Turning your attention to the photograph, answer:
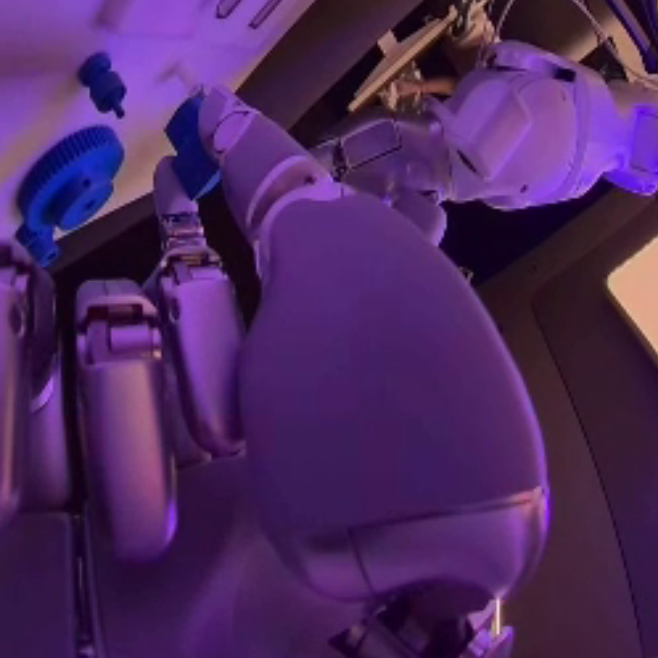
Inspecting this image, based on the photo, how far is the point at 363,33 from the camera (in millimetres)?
399

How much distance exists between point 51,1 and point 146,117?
115 millimetres

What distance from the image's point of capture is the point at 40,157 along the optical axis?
4.47 inches

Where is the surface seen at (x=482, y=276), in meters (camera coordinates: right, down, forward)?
(1.357, -0.330, 3.008)

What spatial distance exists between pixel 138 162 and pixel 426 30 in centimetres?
149.1

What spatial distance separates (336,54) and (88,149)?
367 mm

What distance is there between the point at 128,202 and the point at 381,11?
1.144 ft

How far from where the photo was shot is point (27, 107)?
84 millimetres

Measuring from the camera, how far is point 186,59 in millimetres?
150

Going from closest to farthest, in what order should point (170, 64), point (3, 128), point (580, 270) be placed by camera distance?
point (3, 128)
point (170, 64)
point (580, 270)

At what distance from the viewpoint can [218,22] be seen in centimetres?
12.9

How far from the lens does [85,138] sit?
0.410 ft

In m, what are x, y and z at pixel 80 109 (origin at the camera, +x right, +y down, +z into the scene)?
(-0.105, -0.072, 0.112)

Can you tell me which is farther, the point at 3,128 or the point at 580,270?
the point at 580,270

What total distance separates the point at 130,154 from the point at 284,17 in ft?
0.401

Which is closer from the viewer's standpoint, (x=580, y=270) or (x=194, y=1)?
(x=194, y=1)

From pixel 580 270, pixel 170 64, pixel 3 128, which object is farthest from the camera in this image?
pixel 580 270

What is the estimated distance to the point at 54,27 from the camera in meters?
0.067

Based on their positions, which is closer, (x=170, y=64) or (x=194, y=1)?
(x=194, y=1)

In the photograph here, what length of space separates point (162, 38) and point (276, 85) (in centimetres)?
22.7

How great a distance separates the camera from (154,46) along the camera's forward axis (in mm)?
119

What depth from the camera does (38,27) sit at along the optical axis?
62 millimetres

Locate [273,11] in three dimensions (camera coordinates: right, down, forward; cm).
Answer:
(-2.6, -13.7, 15.8)
